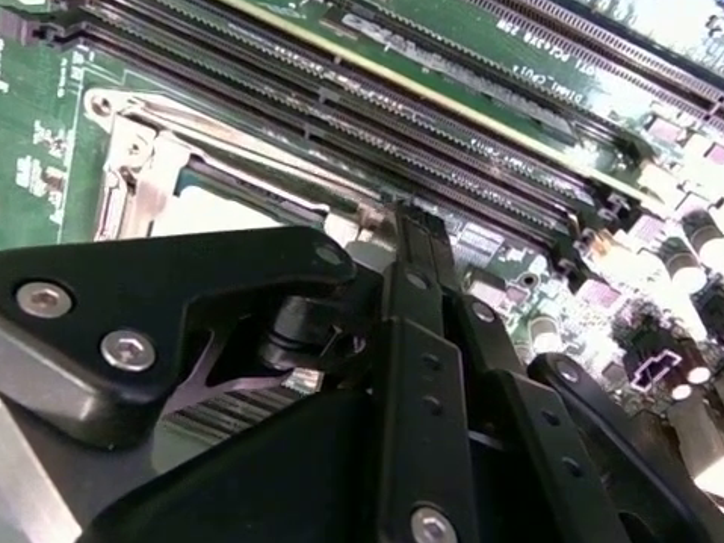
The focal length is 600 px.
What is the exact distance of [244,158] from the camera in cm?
15.9

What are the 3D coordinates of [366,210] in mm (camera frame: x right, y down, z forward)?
(1, -16, 164)

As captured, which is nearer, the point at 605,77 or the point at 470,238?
the point at 605,77

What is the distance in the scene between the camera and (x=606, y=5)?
0.130 metres

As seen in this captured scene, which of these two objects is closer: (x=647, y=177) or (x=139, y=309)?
(x=139, y=309)

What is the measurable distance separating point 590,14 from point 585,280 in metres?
0.060

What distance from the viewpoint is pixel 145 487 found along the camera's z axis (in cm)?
6.4

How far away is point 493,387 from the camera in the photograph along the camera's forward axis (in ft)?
0.336

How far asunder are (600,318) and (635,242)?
0.117 feet

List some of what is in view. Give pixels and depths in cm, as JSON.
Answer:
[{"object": "cover", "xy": [154, 177], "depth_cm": 16.1}]

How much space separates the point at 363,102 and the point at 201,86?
0.133 feet

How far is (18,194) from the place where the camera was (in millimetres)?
179

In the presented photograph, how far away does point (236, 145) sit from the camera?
158mm

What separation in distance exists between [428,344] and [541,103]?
71 mm

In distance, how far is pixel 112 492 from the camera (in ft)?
0.222

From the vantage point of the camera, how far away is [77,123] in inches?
6.43

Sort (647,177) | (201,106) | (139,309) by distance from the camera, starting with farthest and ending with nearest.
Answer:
(201,106) → (647,177) → (139,309)

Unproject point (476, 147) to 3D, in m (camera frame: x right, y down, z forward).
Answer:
(0.029, -0.031, 0.151)
